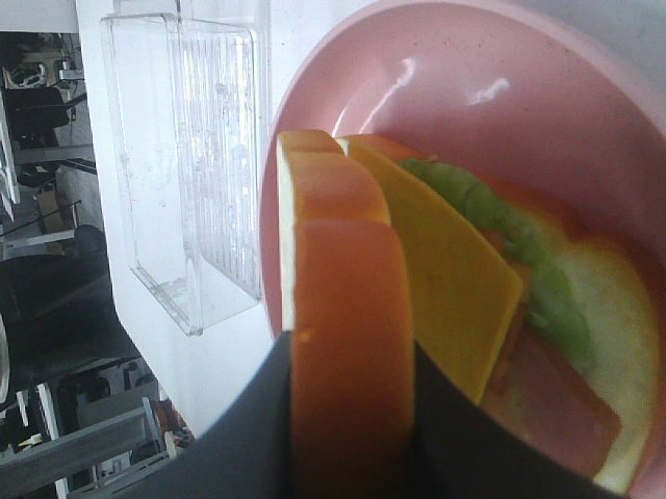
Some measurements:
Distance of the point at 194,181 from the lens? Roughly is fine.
~35 centimeters

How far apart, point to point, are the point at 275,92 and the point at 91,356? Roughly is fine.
~159 centimeters

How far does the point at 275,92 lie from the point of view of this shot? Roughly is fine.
~28 centimeters

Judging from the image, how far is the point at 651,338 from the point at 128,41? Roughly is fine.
~36 centimeters

